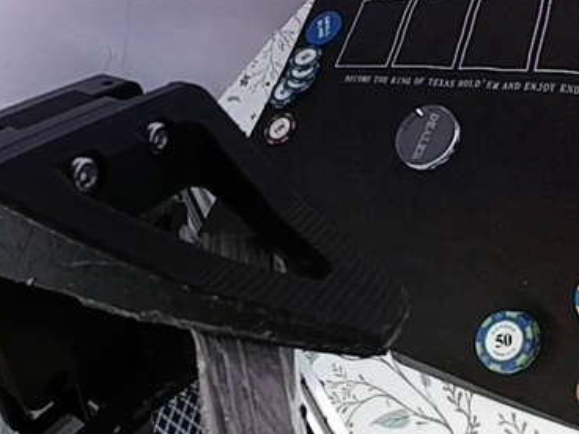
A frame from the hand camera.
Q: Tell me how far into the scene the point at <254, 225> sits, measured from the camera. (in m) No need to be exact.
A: ~0.11m
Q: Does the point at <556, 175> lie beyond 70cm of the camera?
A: no
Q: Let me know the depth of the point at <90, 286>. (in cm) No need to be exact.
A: ~9cm
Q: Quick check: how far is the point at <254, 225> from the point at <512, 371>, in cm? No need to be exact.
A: ~28cm
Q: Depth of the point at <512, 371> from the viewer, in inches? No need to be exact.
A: ~13in
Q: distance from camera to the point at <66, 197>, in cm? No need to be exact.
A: ~9cm
